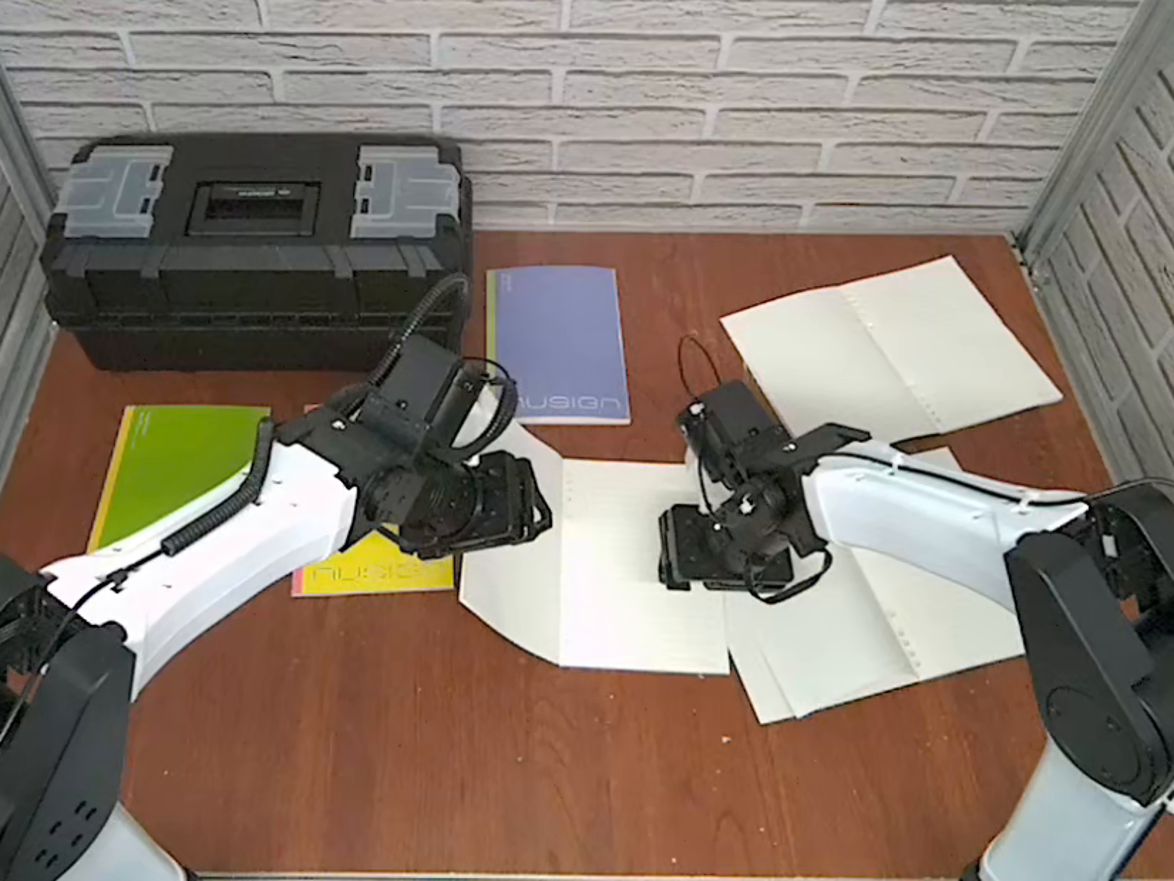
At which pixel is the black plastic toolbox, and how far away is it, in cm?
(178, 251), 97.2 cm
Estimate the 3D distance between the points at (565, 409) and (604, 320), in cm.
13.3
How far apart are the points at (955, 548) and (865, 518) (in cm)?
7.3
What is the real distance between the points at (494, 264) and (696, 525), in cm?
44.3
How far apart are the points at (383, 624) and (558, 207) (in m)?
0.556
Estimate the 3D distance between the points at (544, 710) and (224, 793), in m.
0.270
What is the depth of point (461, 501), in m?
0.749
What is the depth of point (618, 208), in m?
1.247
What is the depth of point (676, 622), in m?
0.920
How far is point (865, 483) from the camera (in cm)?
64.4
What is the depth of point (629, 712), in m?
0.878
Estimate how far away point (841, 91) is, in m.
1.123
